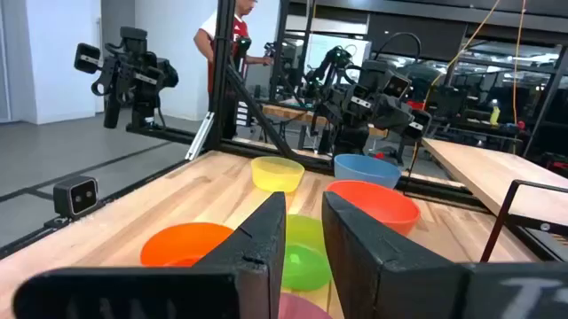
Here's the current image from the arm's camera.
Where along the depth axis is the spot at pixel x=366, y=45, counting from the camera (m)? 3.458
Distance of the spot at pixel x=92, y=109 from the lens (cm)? 376.1
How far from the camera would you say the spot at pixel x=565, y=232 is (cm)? 27.5
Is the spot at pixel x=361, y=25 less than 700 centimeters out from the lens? Yep.
